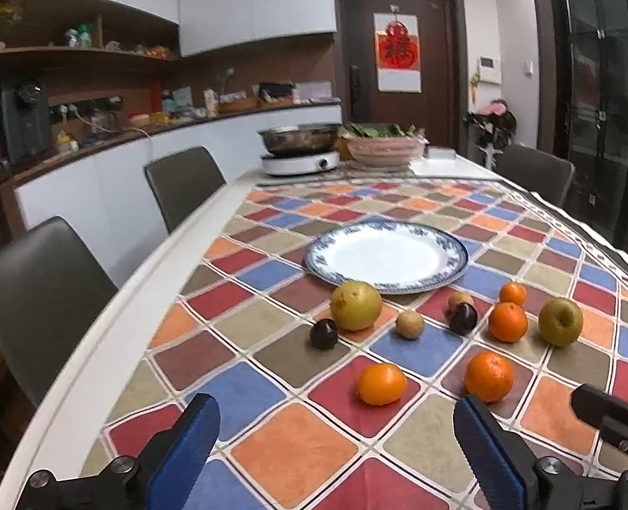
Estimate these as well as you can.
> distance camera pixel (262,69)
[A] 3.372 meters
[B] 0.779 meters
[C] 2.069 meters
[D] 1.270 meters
C
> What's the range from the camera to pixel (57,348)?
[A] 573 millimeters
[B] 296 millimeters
A
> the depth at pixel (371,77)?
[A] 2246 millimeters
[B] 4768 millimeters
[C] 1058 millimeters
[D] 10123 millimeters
A
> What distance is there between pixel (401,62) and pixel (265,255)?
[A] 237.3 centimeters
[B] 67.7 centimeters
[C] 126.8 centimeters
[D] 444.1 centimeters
A
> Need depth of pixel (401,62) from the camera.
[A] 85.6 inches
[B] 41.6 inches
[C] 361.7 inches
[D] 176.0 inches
A
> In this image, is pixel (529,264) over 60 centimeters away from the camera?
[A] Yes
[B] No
B
